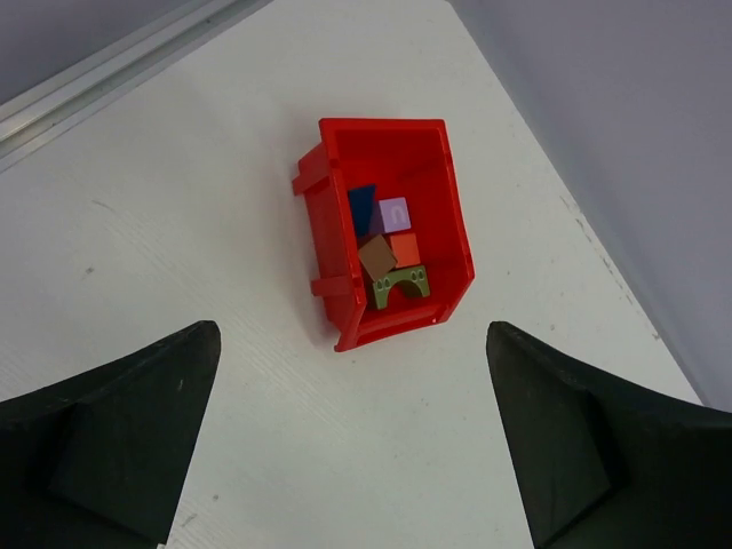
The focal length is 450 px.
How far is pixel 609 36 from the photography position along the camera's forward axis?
46.2 centimetres

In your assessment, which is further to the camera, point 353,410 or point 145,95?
point 353,410

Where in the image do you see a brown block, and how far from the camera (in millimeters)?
(376, 255), 357 millimeters

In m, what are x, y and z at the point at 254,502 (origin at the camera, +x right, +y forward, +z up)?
(-0.095, 0.352, -0.179)

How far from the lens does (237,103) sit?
373 millimetres

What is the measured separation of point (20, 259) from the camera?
0.288 meters

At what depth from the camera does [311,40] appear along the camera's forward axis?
1.365ft

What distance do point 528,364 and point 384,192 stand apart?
13.36 inches

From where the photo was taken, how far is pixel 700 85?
444mm

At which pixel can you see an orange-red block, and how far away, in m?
[405, 248], 0.407 m

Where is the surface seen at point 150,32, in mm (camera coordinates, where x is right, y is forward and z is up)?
(-173, 342, 190)

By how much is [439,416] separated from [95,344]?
0.313 metres

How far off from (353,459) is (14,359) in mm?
266

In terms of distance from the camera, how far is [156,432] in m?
0.106

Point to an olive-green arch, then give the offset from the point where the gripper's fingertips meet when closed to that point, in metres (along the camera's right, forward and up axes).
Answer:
[400,284], offset (0.034, 0.264, 0.019)

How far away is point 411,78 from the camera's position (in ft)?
1.546

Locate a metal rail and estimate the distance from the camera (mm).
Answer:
(114,74), 327 mm

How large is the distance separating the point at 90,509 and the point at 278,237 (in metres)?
0.309

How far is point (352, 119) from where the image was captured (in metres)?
0.338

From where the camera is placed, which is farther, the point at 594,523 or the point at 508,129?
the point at 508,129

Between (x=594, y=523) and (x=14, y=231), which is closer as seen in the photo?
(x=594, y=523)

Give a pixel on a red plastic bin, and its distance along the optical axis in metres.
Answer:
[435, 172], 0.409 metres

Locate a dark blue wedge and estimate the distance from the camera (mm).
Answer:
(361, 208), 394 mm
